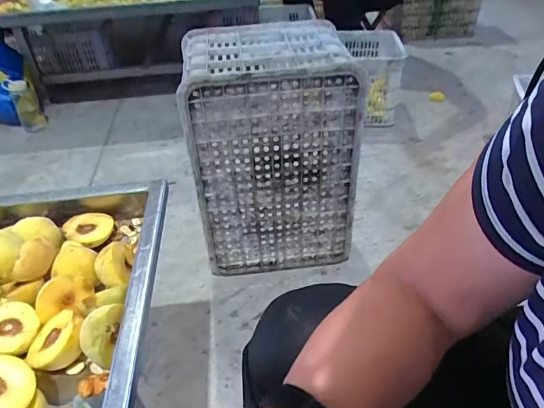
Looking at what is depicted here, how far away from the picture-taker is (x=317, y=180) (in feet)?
2.929

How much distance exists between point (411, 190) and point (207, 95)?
0.793m

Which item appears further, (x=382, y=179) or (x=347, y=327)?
(x=382, y=179)

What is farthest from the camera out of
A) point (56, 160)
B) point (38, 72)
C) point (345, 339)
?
point (38, 72)

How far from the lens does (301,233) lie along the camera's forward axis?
98.9 centimetres

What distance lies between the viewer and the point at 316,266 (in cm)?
106.3

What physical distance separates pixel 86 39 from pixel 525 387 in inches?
105.79

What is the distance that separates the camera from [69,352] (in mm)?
399

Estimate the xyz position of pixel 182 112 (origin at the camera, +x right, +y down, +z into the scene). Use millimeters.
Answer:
(-164, -168, 768)

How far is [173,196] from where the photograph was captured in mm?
1366

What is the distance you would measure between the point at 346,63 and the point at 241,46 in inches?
9.32

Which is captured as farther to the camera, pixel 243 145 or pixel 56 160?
pixel 56 160

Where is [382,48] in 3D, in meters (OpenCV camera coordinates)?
(0.469, -0.658, 1.767)

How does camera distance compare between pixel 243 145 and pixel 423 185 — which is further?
pixel 423 185

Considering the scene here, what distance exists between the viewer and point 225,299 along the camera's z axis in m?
1.001

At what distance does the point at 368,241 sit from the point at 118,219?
0.709m

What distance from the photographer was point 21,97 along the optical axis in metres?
1.918

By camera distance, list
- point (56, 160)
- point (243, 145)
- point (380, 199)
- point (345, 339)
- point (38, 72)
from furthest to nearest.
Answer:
1. point (38, 72)
2. point (56, 160)
3. point (380, 199)
4. point (243, 145)
5. point (345, 339)

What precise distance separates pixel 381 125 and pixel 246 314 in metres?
1.013

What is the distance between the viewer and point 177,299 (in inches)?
39.68

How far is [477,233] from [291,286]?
82.8 cm

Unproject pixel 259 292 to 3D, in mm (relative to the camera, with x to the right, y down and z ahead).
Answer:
(-31, 223, 1053)

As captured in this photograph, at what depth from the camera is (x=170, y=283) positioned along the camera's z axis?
1.048m
